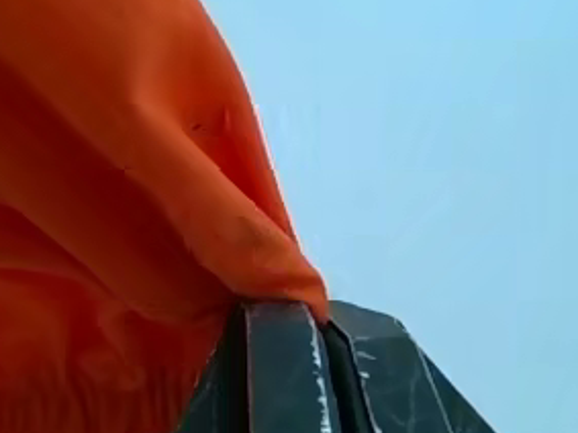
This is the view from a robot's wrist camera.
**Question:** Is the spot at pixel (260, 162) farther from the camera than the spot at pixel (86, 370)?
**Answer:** no

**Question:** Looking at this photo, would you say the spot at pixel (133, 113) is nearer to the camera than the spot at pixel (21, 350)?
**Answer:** yes

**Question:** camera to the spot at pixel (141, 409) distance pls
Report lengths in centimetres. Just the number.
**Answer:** 11.4

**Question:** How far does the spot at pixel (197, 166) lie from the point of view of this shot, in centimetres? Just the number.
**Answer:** 8.0

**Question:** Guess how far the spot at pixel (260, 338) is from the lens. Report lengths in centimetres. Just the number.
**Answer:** 7.5

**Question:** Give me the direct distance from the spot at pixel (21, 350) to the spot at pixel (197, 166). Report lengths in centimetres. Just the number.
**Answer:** 5.5

